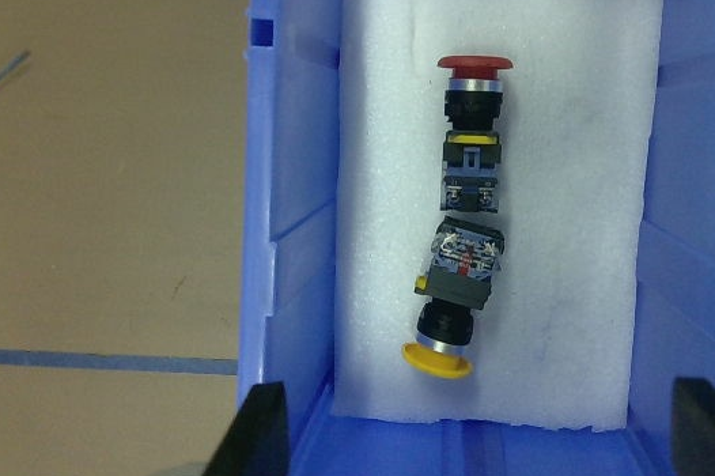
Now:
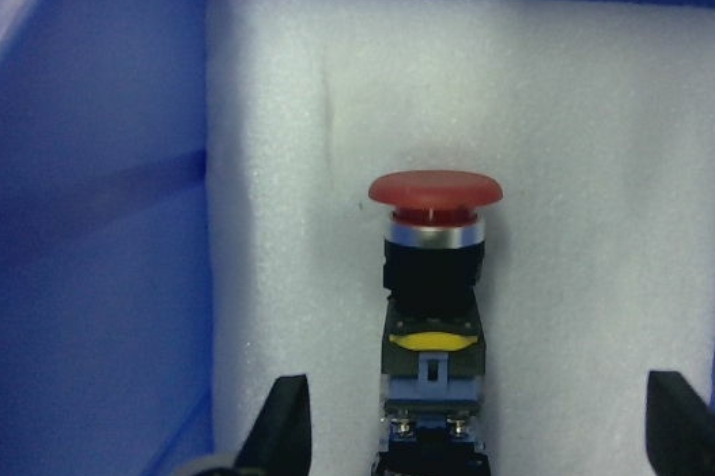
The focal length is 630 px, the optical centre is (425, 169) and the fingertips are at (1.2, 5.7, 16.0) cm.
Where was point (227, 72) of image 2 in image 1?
[355, 3]
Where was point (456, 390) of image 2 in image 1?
[484, 172]
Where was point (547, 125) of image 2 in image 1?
[542, 36]
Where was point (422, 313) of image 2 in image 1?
[465, 129]
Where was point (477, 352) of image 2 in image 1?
[496, 150]
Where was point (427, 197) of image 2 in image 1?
[471, 61]
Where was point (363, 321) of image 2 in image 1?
[430, 152]
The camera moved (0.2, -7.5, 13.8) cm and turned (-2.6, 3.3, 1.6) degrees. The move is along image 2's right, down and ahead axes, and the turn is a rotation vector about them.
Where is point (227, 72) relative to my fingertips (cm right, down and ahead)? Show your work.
Match in image 1: (355, 3)
Lens distortion: small
With the camera's turn undone = (355, 3) rotated by (2.6, -3.3, -1.6) degrees = (312, -27)
Parallax in y = -27 - 72 = -99 px
Pixels from centre = -27 - 169 = -196 px
Depth = (focal length * move down - pixels from centre * move ahead) / parallax = (630 * (-7.5) - (-196) * 13.8) / (-99) = (-4725 - (-2704.8)) / (-99) = -2020.2 / (-99) = 20.4 cm
Right of the camera = (x - centre x) * depth / focal length = (227 - 425) * 20.4 / 630 = -6.4 cm
Down from the camera = (y - centre y) * depth / focal length = (72 - 169) * 20.4 / 630 = -3.1 cm
From the fingertips = (right, down, depth) - fingertips = (-6.4, -3.1, 20.4) - (1.2, 5.7, 16.0) = (-7.6, -8.8, 4.4) cm
Would closing now pinch that exact spot? no
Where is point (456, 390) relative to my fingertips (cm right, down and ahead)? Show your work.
Match in image 1: (484, 172)
Lens distortion: small
With the camera's turn undone = (484, 172) rotated by (2.6, -3.3, -1.6) degrees = (447, 142)
Parallax in y = 142 - 390 = -248 px
Pixels from centre = 142 - 169 = -27 px
Depth = (focal length * move down - pixels from centre * move ahead) / parallax = (630 * (-7.5) - (-27) * 13.8) / (-248) = (-4725 - (-372.6)) / (-248) = -4352.4 / (-248) = 17.5 cm
Right of the camera = (x - centre x) * depth / focal length = (456 - 425) * 17.5 / 630 = 0.9 cm
Down from the camera = (y - centre y) * depth / focal length = (390 - 169) * 17.5 / 630 = 6.1 cm
From the fingertips = (right, down, depth) - fingertips = (0.9, 6.1, 17.5) - (1.2, 5.7, 16.0) = (-0.3, 0.4, 1.5) cm
Would closing now pinch that exact spot? maybe
